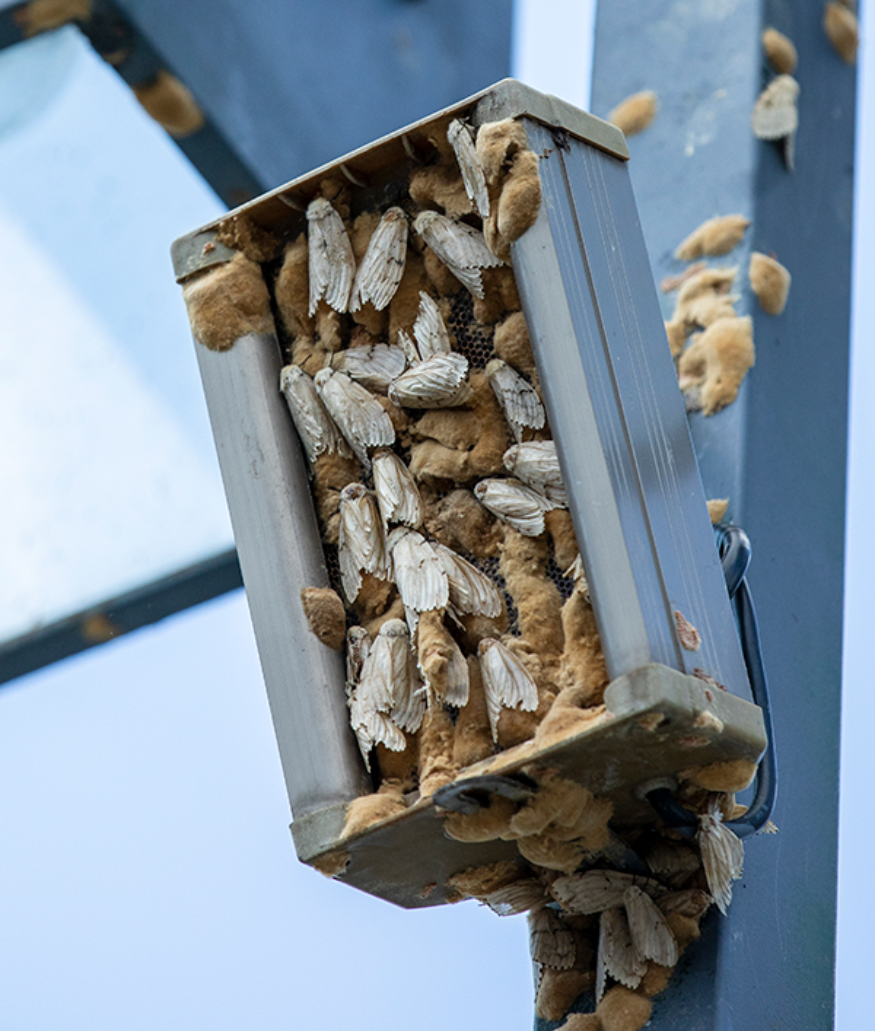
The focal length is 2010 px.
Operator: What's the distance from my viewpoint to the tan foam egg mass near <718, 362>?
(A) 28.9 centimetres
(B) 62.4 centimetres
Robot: B
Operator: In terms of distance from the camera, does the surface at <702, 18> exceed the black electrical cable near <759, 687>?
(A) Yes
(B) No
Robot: A
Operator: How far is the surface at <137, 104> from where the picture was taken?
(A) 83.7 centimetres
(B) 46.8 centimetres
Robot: A
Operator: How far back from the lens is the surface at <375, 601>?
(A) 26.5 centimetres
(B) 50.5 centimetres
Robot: B
